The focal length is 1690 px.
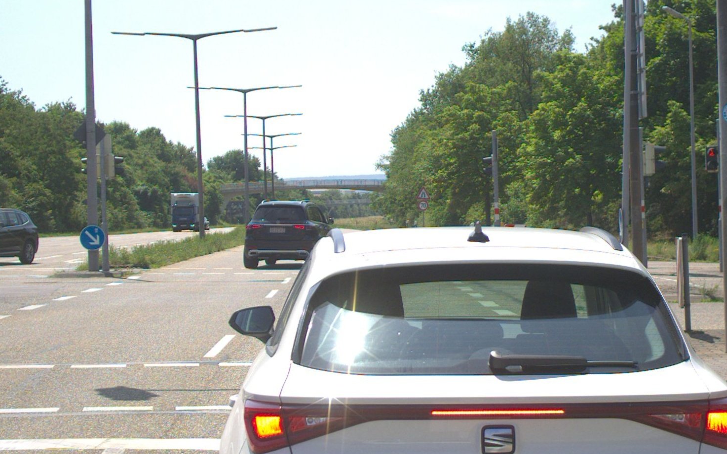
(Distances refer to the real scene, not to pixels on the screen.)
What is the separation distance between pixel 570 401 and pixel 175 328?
17412 millimetres

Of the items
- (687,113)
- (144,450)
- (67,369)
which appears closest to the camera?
(144,450)

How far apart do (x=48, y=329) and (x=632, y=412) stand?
17377 millimetres

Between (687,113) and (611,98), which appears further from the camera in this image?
(611,98)

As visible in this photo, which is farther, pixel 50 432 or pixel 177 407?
pixel 177 407

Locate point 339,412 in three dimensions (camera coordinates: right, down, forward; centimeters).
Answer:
(-7, 53, 481)

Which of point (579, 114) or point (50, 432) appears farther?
point (579, 114)

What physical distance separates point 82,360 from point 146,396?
3517 mm

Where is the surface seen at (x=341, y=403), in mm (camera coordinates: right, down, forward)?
(-63, 506, 4867)

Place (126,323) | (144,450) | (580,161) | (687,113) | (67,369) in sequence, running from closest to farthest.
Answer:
(144,450)
(67,369)
(126,323)
(687,113)
(580,161)

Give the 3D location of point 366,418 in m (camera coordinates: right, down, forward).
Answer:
(0.01, 0.54, 4.78)

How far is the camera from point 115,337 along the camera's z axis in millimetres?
19886

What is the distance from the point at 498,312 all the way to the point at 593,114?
59815 millimetres

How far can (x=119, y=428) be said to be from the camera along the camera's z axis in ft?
38.5

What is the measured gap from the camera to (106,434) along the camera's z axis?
11508mm

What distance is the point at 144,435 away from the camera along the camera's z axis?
37.5ft

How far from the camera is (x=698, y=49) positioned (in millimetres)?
60370

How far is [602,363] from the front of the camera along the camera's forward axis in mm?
4965

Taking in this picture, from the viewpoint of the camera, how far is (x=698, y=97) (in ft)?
201

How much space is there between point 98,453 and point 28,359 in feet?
22.5

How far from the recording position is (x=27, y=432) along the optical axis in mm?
11546

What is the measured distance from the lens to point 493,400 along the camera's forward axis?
15.7 ft

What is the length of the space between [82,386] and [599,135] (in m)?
51.9
